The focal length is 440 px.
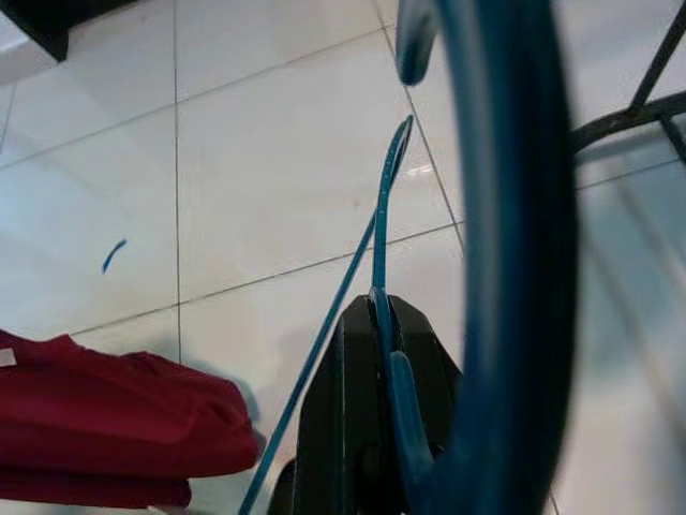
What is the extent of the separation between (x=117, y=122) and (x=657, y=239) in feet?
3.26

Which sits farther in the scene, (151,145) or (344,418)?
(151,145)

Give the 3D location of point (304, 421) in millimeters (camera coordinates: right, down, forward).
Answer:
(-6, 27, 69)

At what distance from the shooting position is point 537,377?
5.9 cm

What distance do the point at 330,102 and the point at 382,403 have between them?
795 millimetres

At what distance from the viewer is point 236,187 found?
2.564 feet

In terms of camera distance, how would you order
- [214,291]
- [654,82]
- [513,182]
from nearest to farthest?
[513,182] < [654,82] < [214,291]

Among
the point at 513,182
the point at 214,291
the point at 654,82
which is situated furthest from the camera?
the point at 214,291

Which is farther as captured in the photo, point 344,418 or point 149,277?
point 149,277

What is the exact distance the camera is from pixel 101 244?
813mm

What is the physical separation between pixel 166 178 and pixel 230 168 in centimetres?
14.5

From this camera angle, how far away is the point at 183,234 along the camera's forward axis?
76.3 cm

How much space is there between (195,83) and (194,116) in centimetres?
8.2

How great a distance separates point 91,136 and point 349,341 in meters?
1.00

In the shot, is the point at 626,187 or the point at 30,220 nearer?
the point at 626,187

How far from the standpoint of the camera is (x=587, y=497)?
0.53 m

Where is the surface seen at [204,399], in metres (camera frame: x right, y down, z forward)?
(-0.182, 0.190, 0.560)

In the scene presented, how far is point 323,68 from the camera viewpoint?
0.83 meters

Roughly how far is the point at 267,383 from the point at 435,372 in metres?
0.61

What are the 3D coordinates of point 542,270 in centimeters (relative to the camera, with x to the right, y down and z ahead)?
(2.9, 0.3, 6.4)

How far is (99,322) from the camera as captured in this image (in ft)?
2.49

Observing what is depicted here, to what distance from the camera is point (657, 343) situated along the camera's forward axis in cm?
56.4

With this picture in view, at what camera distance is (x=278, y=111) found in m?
0.82
